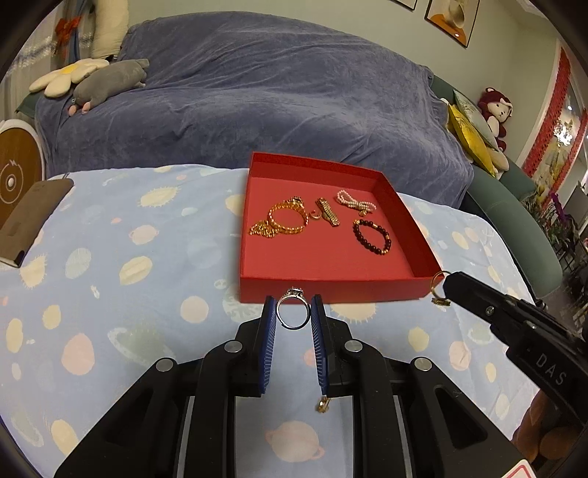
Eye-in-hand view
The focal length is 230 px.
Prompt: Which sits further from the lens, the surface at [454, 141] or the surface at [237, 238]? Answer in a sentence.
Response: Comparing the surface at [237, 238] with the surface at [454, 141], the object at greater depth is the surface at [454, 141].

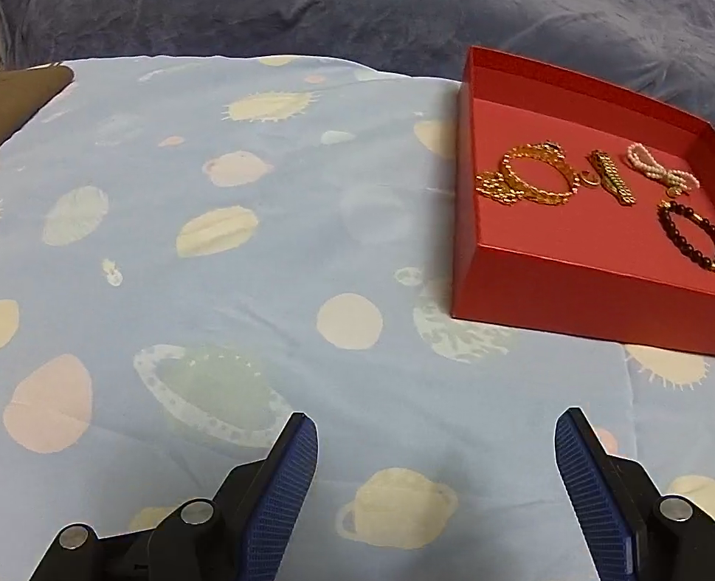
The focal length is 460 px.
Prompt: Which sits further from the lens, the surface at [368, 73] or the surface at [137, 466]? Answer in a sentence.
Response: Comparing the surface at [137, 466] with the surface at [368, 73], the object at greater depth is the surface at [368, 73].

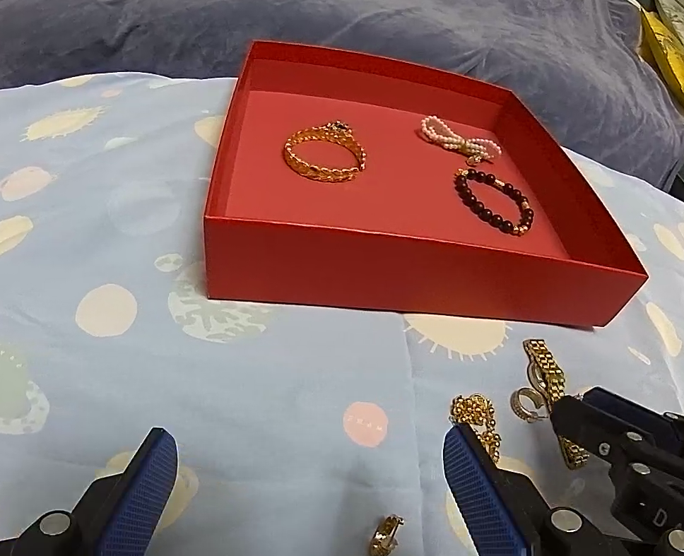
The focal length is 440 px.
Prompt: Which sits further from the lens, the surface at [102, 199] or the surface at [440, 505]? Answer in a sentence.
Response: Comparing the surface at [440, 505] with the surface at [102, 199], the object at greater depth is the surface at [102, 199].

